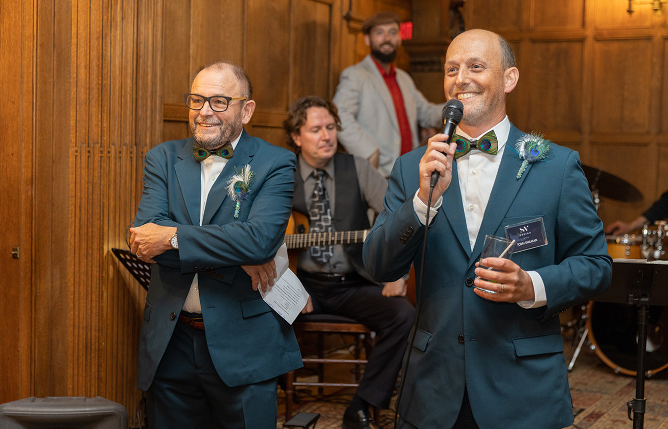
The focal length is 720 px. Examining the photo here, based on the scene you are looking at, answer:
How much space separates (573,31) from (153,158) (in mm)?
5206

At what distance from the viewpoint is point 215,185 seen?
2.49m

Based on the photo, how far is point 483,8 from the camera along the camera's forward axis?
6.99 m

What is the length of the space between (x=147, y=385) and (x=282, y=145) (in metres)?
2.43

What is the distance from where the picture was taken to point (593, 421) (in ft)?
13.1

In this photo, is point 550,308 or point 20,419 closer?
point 550,308

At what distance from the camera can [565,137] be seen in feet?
22.0

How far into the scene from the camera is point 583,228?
185cm

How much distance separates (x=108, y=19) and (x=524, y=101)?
4.57 metres

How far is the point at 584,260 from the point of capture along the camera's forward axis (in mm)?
1826

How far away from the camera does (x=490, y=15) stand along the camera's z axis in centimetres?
696

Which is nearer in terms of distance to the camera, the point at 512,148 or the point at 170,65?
the point at 512,148

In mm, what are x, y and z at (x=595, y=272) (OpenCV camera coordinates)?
(657, 146, 1823)

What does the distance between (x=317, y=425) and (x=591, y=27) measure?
461 centimetres

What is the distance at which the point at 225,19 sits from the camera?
4.10 m

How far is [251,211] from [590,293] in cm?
115

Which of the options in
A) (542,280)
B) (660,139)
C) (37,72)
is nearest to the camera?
(542,280)

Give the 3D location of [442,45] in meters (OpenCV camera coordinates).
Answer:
(1.06, -1.65, 7.05)

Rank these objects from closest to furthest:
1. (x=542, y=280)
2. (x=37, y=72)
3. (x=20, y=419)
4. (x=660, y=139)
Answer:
(x=542, y=280)
(x=20, y=419)
(x=37, y=72)
(x=660, y=139)

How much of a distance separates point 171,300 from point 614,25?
5487mm

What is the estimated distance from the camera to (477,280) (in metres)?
1.72

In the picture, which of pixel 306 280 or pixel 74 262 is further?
pixel 306 280

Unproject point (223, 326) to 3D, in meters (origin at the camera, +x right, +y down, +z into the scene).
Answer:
(-0.37, 0.37, 2.40)
